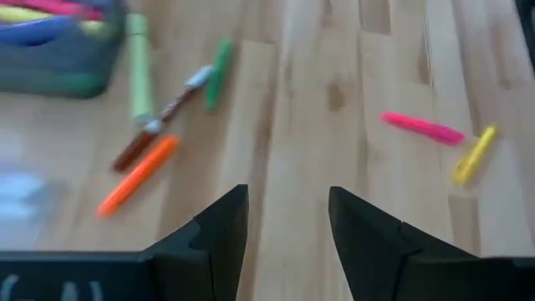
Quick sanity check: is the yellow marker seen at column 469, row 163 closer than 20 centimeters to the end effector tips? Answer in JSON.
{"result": false}
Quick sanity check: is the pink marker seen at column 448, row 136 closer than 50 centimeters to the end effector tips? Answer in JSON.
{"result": true}
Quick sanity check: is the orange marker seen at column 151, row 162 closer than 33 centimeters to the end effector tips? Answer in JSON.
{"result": true}
